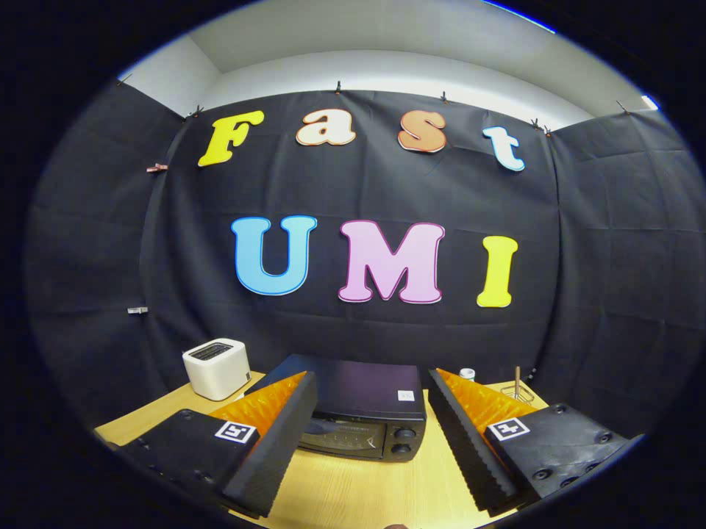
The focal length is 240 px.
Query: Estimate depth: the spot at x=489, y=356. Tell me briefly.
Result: That's 848mm.
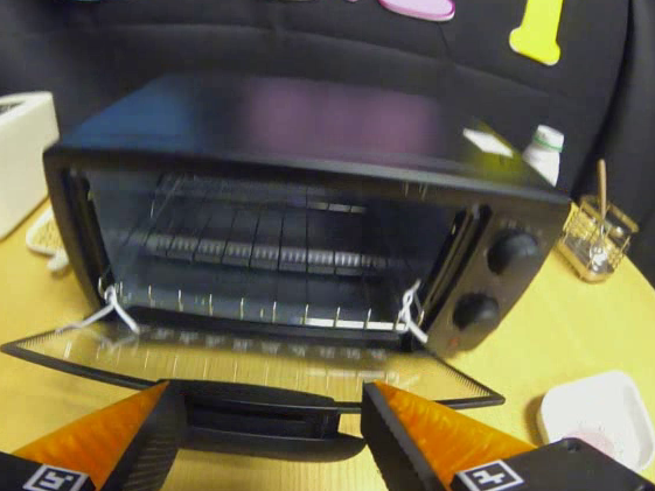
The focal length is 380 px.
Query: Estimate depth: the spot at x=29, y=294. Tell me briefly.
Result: That's 278mm.
